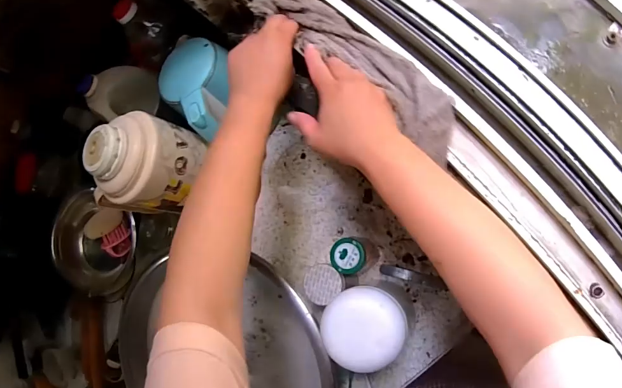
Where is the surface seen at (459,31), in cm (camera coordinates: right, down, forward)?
(15.9, -19.3, 39.8)

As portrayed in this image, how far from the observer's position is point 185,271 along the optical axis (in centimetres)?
29.7

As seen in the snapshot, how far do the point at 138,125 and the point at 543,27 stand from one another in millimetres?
497

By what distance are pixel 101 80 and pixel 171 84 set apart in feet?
0.377

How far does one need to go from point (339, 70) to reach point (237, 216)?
18.0 cm

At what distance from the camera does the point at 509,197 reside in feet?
1.165

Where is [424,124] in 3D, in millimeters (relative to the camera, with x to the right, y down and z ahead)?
(103, -66, 348)

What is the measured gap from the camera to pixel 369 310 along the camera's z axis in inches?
16.93

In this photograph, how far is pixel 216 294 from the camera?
0.961 ft

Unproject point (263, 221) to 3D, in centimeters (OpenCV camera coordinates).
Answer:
(-8.3, 4.6, 67.4)

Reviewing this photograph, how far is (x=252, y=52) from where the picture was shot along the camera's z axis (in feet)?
1.311

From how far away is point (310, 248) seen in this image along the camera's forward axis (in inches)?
25.07

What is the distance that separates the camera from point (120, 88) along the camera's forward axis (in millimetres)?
551

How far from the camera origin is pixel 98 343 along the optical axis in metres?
0.802

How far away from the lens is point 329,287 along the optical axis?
20.76 inches

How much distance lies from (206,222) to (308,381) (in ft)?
1.183

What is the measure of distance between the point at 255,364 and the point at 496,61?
0.560 m
